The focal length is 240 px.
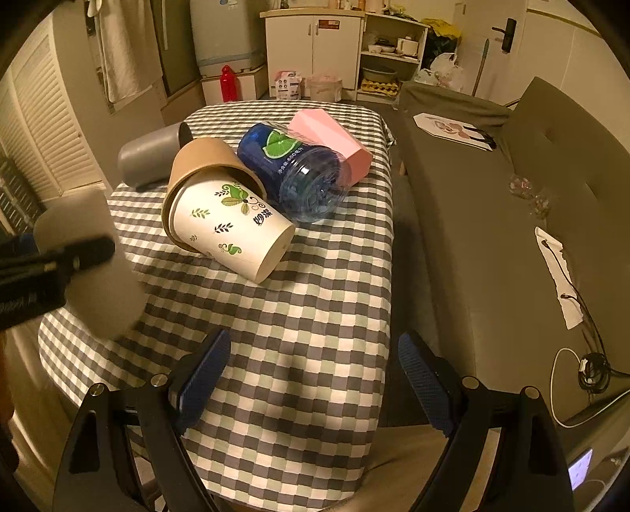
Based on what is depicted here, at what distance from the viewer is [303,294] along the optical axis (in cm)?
18.8

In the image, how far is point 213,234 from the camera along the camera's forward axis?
15.6 cm

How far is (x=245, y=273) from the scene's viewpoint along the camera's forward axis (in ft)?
0.546

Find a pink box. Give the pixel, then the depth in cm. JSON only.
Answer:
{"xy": [332, 137], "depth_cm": 22.9}

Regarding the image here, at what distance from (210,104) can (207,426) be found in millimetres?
2244

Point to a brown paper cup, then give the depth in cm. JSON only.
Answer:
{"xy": [201, 165], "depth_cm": 15.1}

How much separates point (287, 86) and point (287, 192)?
183.6 centimetres

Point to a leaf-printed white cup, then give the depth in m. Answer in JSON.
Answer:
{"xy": [233, 232], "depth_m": 0.155}

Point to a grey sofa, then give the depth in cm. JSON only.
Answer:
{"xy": [514, 220], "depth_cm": 53.8}

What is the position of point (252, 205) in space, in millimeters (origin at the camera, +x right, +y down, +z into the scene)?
(-43, -35, 163)

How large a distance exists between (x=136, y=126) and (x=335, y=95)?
4.367 feet

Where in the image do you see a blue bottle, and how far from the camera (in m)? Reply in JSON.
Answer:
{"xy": [292, 173], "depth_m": 0.186}

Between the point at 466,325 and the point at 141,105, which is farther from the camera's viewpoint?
the point at 141,105

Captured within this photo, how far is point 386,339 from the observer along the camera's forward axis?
17.1 cm

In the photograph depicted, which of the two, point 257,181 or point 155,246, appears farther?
point 155,246

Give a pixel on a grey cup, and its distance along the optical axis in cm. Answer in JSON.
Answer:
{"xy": [151, 155], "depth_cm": 23.4}

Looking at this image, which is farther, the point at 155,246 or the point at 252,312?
the point at 155,246

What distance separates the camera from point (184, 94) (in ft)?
4.503

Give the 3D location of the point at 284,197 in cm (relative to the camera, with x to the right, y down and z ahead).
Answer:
(-2.5, -4.8, 19.5)

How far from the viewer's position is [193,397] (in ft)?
0.214

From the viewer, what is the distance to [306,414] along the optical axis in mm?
137

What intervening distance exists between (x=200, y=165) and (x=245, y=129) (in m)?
0.255

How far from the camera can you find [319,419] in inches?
5.32
